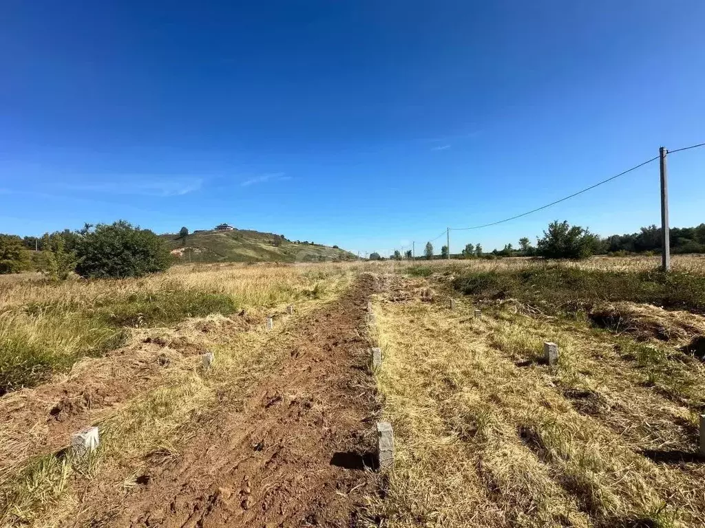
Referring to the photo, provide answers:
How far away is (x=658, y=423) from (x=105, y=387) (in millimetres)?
7277

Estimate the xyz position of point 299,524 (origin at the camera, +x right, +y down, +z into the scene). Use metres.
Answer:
(-0.40, 1.98, 2.38)

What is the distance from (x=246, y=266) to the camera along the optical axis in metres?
36.8

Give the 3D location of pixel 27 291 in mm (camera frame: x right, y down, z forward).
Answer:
(-10006, 838, 9617)

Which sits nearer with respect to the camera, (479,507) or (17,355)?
(479,507)

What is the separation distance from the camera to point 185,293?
452 inches

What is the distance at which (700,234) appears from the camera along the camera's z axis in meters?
52.5

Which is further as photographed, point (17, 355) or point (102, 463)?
point (17, 355)

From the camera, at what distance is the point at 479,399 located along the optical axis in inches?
169

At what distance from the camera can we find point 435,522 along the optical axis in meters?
2.32

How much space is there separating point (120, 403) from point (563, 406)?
6.04 metres

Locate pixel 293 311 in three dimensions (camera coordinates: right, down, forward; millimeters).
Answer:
(-2196, 1785, 11641)

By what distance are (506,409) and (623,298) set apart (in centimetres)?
813

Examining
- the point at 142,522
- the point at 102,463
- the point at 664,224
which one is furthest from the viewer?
the point at 664,224

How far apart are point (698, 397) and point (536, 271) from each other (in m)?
11.9

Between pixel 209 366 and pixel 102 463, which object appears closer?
pixel 102 463

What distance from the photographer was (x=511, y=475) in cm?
274

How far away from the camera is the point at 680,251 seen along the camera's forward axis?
45719 mm

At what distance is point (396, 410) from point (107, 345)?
594cm

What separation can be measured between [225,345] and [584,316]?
940cm

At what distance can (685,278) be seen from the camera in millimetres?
9617

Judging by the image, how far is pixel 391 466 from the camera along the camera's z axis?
289cm

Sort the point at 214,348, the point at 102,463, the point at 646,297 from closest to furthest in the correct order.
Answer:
the point at 102,463, the point at 214,348, the point at 646,297
